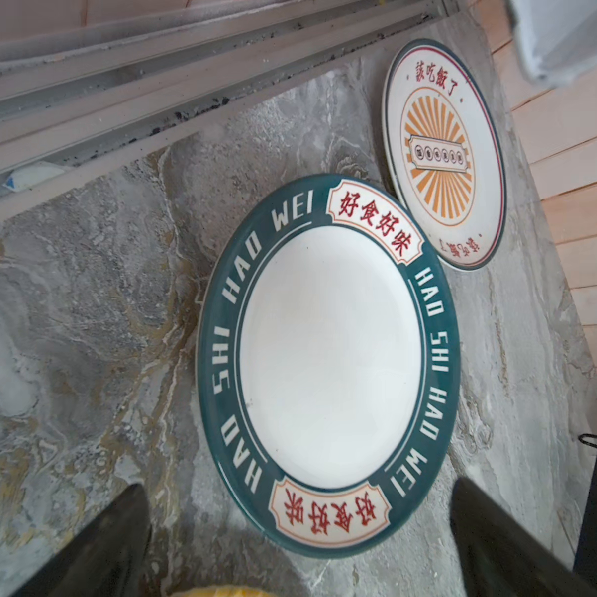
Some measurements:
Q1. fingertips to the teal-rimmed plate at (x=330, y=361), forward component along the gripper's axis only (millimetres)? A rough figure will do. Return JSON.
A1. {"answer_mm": 116}

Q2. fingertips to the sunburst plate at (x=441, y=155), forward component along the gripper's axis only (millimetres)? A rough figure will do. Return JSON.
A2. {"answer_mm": 255}

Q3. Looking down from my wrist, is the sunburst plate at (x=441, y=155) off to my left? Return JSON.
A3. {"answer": false}

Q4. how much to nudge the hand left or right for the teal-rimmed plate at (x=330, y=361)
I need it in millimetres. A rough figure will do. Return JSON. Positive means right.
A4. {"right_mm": 22}

